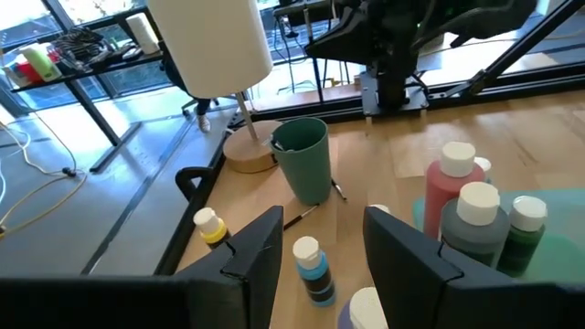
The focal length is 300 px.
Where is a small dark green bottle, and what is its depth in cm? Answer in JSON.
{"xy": [528, 213], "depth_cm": 27.0}
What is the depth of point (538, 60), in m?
0.63
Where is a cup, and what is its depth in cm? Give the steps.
Position in the image: (299, 143)
Edge pixels: (297, 119), (303, 203)
Span in the image = √((303 − 297)² + (203 − 119)²) = 84 px
Physical span ≈ 13.1 cm
Distance = focal length × physical span / span in the image = 300 × 13.1 / 84 = 46.8 cm
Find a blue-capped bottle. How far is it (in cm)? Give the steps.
Position in the image: (312, 263)
Edge pixels: (301, 275), (328, 267)
Span in the image = √((328 − 301)² + (275 − 267)²) = 28 px
Physical span ≈ 3.0 cm
Distance = focal length × physical span / span in the image = 300 × 3.0 / 28 = 32.1 cm
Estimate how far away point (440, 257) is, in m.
0.07
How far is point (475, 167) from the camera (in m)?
0.27
